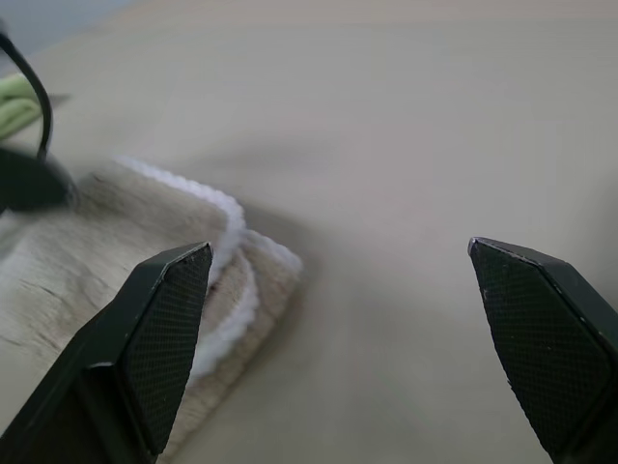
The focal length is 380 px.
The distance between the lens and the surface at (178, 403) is 8 centimetres.
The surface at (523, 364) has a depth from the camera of 8 centimetres.
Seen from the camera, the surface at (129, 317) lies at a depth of 6 centimetres.
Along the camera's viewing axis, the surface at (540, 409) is 7 centimetres out.
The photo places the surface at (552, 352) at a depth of 7 centimetres.
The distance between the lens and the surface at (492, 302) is 9 centimetres.
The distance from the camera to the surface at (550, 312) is 7 centimetres.
